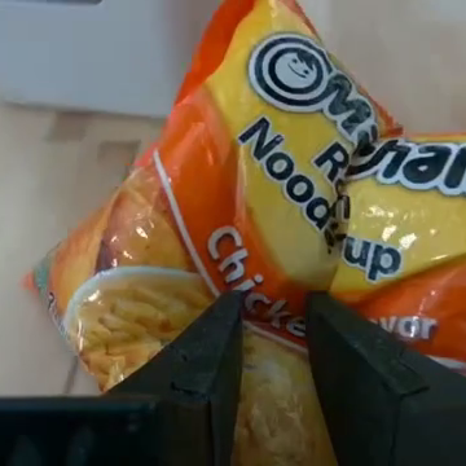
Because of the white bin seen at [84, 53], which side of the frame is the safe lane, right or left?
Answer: right
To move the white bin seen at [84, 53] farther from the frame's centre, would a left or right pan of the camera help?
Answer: right
